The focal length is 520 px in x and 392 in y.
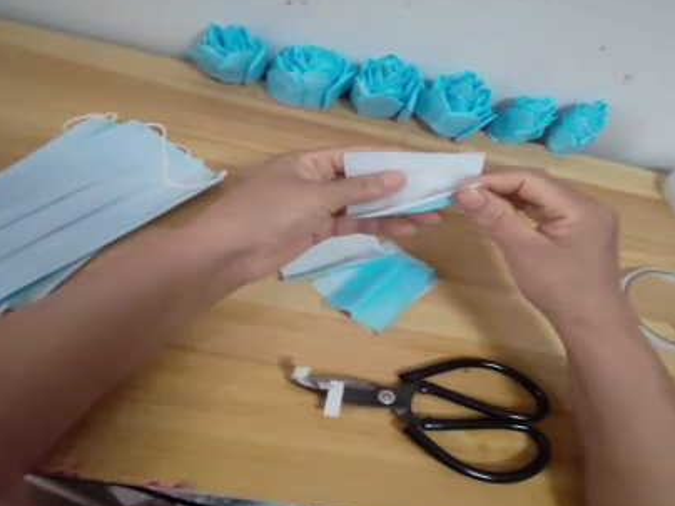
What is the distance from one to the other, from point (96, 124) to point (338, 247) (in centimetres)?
20.4

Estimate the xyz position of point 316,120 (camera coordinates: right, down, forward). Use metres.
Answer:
(-0.017, -0.145, 0.428)

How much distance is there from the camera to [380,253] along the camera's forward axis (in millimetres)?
362

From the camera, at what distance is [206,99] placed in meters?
0.41

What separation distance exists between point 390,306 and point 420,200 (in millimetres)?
93

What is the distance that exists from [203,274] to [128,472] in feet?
0.44

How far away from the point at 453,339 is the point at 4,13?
1.565ft

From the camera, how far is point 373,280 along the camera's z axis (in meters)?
0.34

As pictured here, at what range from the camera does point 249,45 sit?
0.41 m

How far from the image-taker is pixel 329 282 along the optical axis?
1.116 ft

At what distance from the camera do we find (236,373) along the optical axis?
29.4cm

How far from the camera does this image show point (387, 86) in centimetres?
41.1

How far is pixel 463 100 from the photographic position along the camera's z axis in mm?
416

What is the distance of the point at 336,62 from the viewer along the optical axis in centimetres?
42.5

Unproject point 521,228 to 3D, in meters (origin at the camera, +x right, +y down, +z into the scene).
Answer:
(0.094, -0.017, 0.267)

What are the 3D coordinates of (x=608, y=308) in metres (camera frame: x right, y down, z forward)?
(0.136, 0.036, 0.263)

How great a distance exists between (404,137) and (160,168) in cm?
20.2

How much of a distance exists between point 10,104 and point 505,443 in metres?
0.44
